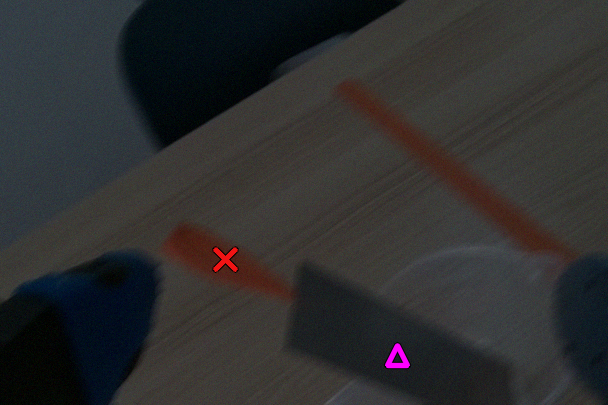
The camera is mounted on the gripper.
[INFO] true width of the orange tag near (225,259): 16 millimetres
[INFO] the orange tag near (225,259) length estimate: 57 millimetres
